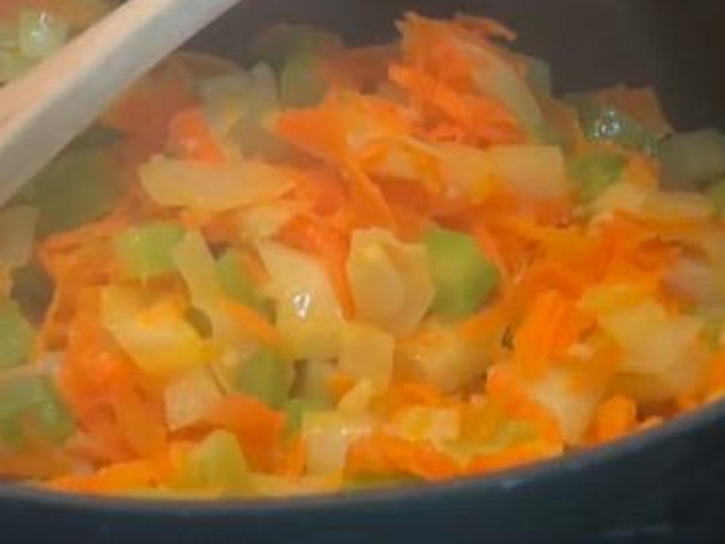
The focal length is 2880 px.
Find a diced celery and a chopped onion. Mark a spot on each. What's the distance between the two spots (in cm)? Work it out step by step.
Diced celery: pixel (610, 124), depth ≈ 46.1 cm
Chopped onion: pixel (212, 183), depth ≈ 43.4 cm
Difference in the image plane ≈ 6.4 cm
Depth difference = 46.1 - 43.4 = 2.7 cm
Total distance = √(difference in the image plane² + depth difference²) = √(6.4² + 2.7²) = 6.9 cm
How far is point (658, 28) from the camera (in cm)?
46.7
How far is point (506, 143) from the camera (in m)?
0.442
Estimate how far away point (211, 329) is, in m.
0.413
